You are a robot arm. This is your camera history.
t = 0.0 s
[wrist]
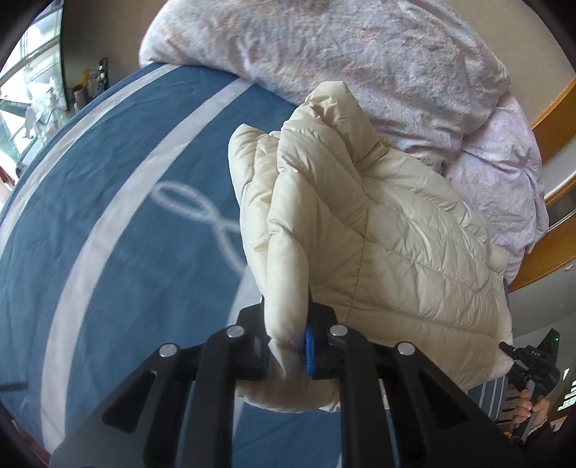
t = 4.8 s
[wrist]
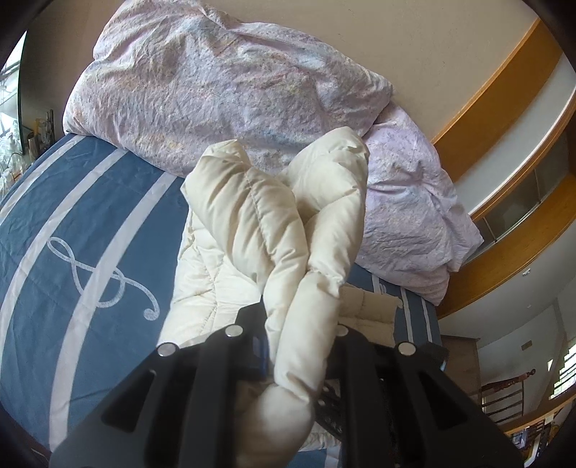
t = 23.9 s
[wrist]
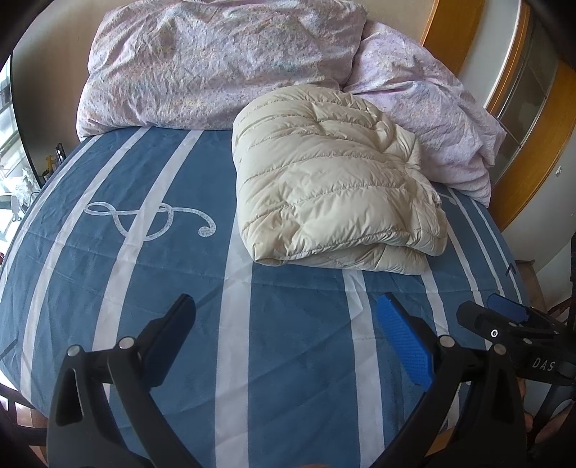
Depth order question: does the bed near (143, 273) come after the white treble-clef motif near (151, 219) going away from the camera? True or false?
False.
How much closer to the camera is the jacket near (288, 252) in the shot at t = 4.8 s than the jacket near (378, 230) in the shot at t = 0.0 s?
9.2 cm.
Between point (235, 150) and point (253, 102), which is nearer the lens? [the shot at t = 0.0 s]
Point (235, 150).
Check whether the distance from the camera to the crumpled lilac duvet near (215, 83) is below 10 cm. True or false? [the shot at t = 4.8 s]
False.
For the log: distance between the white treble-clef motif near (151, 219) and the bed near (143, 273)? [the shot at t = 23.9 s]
7.5 cm.
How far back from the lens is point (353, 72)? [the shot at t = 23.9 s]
37.8 cm.
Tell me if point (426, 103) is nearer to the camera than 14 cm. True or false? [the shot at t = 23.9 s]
False.
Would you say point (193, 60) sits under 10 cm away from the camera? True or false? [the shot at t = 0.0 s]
False.
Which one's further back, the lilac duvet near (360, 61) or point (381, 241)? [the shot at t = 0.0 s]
The lilac duvet near (360, 61).
